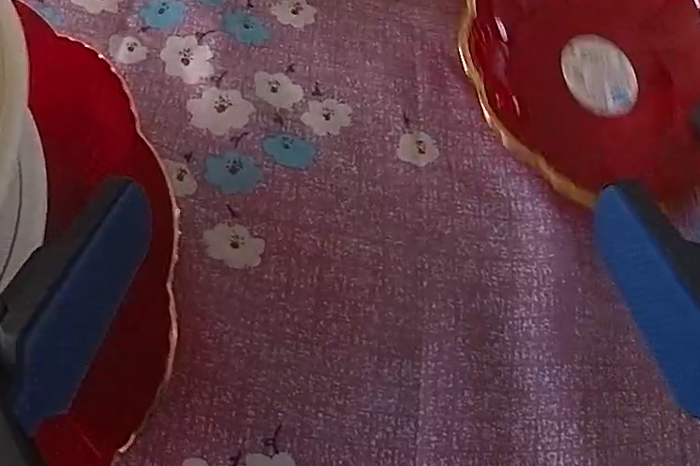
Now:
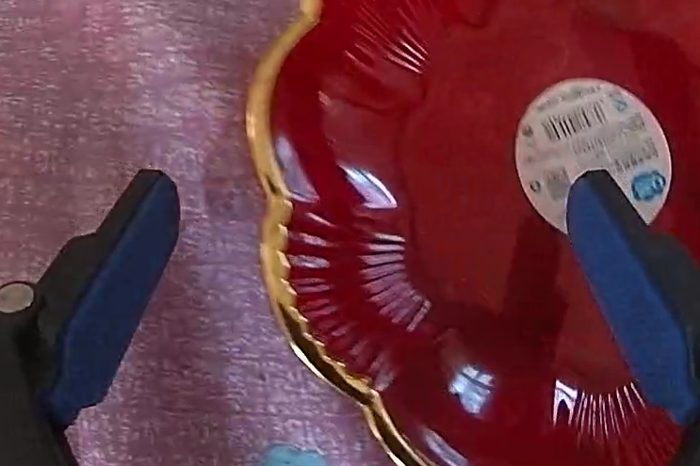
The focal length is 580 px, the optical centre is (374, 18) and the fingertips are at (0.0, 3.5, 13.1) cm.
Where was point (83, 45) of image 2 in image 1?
[420, 216]
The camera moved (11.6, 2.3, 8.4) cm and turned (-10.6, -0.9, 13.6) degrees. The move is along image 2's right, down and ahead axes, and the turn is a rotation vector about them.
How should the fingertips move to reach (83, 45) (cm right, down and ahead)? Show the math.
In image 1: (420, 216)
Lens distortion: too large to triangulate
Depth ≈ 14.6 cm
Right of the camera ≈ -8.0 cm
Down from the camera ≈ 0.8 cm
Offset = (right, down, depth) - fingertips = (-8.0, 0.8, 14.6) - (0.0, 3.5, 13.1) = (-8.0, -2.7, 1.5) cm
Between the fingers? no
